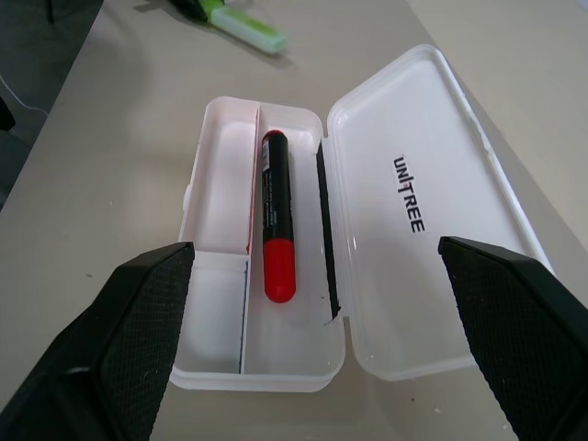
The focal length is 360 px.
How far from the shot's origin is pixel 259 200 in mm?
233

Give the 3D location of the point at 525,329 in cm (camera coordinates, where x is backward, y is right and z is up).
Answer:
(-6.7, 4.4, -2.0)

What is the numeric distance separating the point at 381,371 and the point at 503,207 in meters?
0.086

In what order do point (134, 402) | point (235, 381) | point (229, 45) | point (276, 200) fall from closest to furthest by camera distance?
1. point (134, 402)
2. point (235, 381)
3. point (276, 200)
4. point (229, 45)

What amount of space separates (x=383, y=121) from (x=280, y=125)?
0.265 ft

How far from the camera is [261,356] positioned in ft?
0.574

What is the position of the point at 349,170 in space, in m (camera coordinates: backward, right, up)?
(-0.236, 0.039, 0.032)

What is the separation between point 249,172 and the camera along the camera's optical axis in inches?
9.84

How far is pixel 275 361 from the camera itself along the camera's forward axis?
174 millimetres

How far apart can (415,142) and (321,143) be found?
0.263 ft

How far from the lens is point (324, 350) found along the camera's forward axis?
0.594 ft

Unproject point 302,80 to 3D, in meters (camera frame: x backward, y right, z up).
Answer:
(-0.326, 0.012, 0.126)

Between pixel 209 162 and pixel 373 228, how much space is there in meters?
0.122

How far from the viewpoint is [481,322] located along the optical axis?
0.267 feet

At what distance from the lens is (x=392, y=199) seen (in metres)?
0.197

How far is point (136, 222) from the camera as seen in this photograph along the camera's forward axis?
0.211 m

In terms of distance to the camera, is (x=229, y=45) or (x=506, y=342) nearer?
(x=506, y=342)

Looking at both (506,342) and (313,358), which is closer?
(506,342)

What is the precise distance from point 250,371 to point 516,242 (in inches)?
5.00

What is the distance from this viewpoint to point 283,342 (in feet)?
0.595

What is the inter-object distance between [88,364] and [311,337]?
14.3 centimetres

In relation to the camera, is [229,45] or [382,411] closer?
[382,411]

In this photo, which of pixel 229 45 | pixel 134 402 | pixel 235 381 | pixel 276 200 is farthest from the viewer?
pixel 229 45
